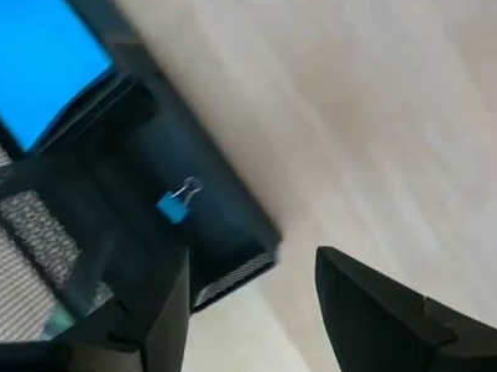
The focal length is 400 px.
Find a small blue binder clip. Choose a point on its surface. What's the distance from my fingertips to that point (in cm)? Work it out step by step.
Where the fingertips would meet: pixel (254, 260), depth ≈ 11.0 cm
Small blue binder clip: pixel (173, 203), depth ≈ 21.8 cm
Ahead = object depth − fingertip depth = 21.8 − 11.0 = 10.8 cm
Right of the fingertips ≈ -3.4 cm
Down from the fingertips ≈ -1.2 cm
Distance = √(ahead² + right² + down²) = √(10.8² + (-3.4)² + (-1.2)²) = 11.4 cm
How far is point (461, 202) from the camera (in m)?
0.19
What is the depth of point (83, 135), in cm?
19.4
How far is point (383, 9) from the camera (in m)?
0.18
